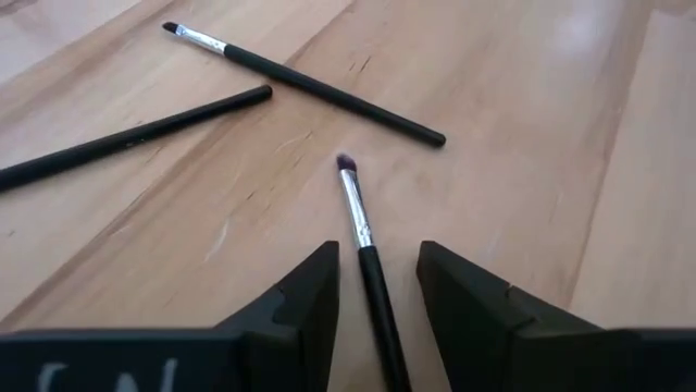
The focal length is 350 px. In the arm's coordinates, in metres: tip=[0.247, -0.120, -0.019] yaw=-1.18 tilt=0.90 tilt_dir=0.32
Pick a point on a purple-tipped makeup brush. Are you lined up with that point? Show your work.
Purple-tipped makeup brush: pixel (362, 235)
Going straight down, the gripper lands at: (383, 260)
Error right in the image ≈ -0.006 m
Error up in the image ≈ 0.008 m
Image right, in the arm's axes = (cos(yaw), sin(yaw)) = (cos(-1.18), sin(-1.18)) = (0.381, -0.925)
Image up, in the arm's axes = (-sin(yaw), cos(yaw)) = (0.925, 0.381)
Move = error right × image right + error up × image up = -0.006 × (0.381, -0.925) + 0.008 × (0.925, 0.381) = (0.005, 0.009) m
New position = tip + move = (0.247, -0.120) + (0.005, 0.009) = (0.252, -0.111) m
Distance to move = √(0.005² + 0.009²) = 0.010 m
Lined up (within 0.02 m)? 0.010 < 0.02, so yes
